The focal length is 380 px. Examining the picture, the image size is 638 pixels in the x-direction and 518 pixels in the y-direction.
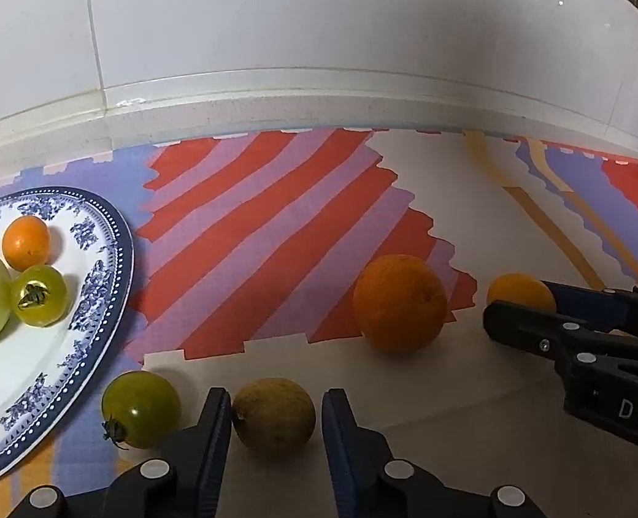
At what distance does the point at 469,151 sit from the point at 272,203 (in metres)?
0.202

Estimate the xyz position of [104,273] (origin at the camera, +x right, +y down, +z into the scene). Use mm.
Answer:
(-104, 5, 163)

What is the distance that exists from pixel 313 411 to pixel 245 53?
259mm

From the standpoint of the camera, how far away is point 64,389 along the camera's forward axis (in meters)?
0.113

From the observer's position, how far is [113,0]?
0.639 ft

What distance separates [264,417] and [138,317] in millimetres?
87

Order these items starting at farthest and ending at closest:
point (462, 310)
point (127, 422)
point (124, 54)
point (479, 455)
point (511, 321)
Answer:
point (124, 54) → point (462, 310) → point (511, 321) → point (479, 455) → point (127, 422)

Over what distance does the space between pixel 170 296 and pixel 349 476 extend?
129 millimetres

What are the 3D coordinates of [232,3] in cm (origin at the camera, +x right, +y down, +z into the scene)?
(-5.6, -19.1, 22.7)

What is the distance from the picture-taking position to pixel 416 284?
0.473 feet

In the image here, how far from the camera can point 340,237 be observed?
21.6 cm

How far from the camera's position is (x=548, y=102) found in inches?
13.76

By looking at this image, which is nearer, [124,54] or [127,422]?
[127,422]

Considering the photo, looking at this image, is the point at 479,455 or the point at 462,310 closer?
the point at 479,455

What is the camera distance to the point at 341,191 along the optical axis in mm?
252

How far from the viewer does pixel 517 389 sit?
152 millimetres

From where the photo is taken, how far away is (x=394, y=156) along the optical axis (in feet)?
0.970

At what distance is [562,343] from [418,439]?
0.066 meters

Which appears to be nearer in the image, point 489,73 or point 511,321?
point 511,321

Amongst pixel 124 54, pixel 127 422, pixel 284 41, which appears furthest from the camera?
pixel 284 41

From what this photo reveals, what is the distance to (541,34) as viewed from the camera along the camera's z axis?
287mm

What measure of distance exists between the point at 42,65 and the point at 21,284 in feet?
0.638

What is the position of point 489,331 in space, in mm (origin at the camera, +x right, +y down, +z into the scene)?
(79, 31, 159)
